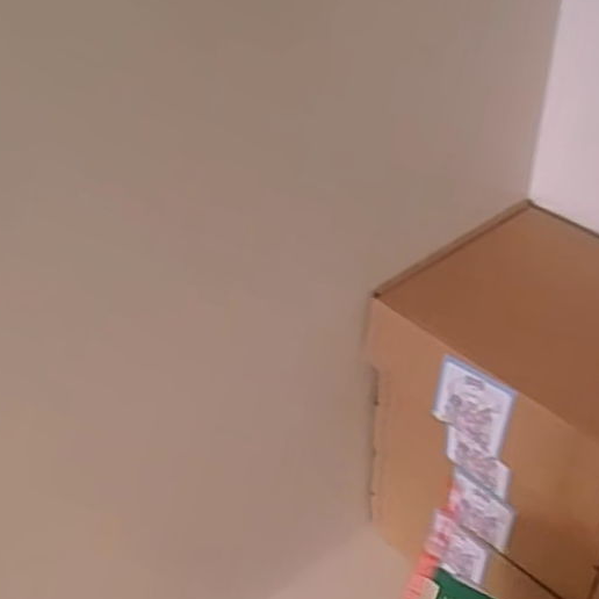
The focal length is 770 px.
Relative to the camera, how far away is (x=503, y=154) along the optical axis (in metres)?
0.58

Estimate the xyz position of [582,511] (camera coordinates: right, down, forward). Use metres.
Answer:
(0.160, 0.120, 0.422)

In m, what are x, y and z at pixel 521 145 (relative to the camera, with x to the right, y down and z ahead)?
(0.155, -0.101, 0.574)

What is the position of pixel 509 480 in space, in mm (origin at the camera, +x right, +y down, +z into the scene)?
(135, 117, 484)

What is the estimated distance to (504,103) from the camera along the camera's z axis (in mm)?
564

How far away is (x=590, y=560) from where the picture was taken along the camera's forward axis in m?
0.45

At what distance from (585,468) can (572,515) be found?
0.04 m

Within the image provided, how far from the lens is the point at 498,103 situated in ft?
1.86

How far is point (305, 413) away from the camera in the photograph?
1.10m

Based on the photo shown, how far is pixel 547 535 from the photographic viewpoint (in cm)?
47.3

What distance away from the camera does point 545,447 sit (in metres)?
0.43

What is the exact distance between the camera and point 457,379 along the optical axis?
47.1 centimetres

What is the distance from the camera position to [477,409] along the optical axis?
1.525 ft

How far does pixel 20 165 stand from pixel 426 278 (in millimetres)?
572

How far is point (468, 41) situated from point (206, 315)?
2.048 feet
